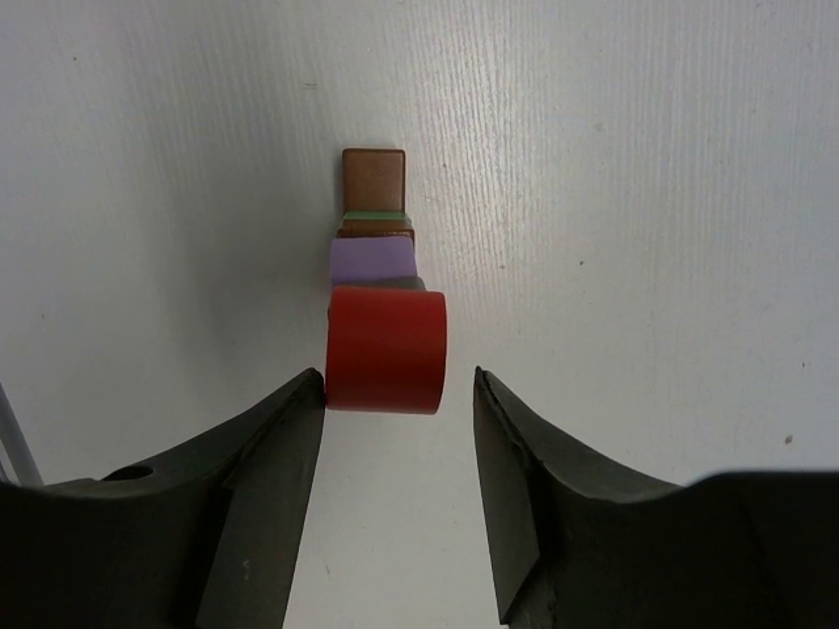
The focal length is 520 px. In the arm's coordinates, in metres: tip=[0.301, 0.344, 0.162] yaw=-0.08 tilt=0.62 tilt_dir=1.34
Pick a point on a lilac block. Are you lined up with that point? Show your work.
Lilac block: at (357, 258)
Going straight down, the gripper lands at: (398, 379)
Offset right in the image ≈ -0.011 m
Offset up in the image ≈ 0.028 m
Image right, in the arm's axes = (cos(yaw), sin(yaw)) = (cos(-0.08), sin(-0.08)) = (0.997, -0.080)
Image up, in the arm's axes = (-sin(yaw), cos(yaw)) = (0.080, 0.997)
Move = offset right · image right + offset up · image up = -0.011 · (0.997, -0.080) + 0.028 · (0.080, 0.997) = (-0.009, 0.029) m
Target = tip + move = (0.301, 0.344) + (-0.009, 0.029) = (0.292, 0.373) m
Length of the move = √((-0.009)² + 0.029²) = 0.030 m
Lined up (within 0.02 m)? 0.030 ≥ 0.02, so no
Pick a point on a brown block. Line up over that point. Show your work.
Brown block: at (374, 171)
Going straight down, the gripper lands at: (398, 379)
Offset right in the image ≈ -0.004 m
Offset up in the image ≈ 0.059 m
Image right, in the arm's axes = (cos(yaw), sin(yaw)) = (cos(-0.08), sin(-0.08)) = (0.997, -0.080)
Image up, in the arm's axes = (-sin(yaw), cos(yaw)) = (0.080, 0.997)
Move = offset right · image right + offset up · image up = -0.004 · (0.997, -0.080) + 0.059 · (0.080, 0.997) = (0.001, 0.059) m
Target = tip + move = (0.301, 0.344) + (0.001, 0.059) = (0.302, 0.403) m
Length of the move = √(0.001² + 0.059²) = 0.059 m
Lined up before moving (within 0.02 m)? 0.059 ≥ 0.02, so no
